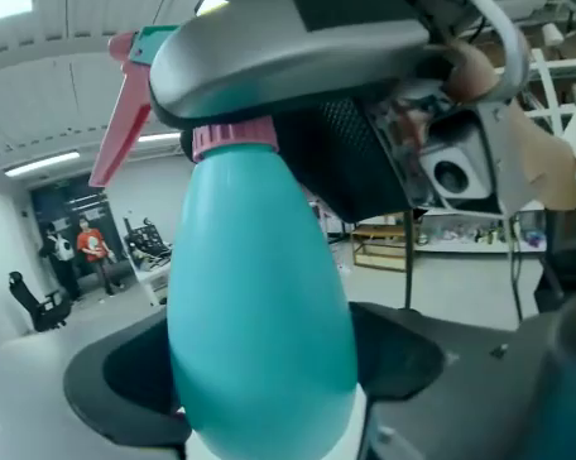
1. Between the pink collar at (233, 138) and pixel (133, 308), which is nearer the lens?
the pink collar at (233, 138)
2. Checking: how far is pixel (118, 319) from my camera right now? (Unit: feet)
about 7.0 feet
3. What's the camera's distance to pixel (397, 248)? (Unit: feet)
about 8.1 feet
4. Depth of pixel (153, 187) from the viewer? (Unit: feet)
about 14.1 feet
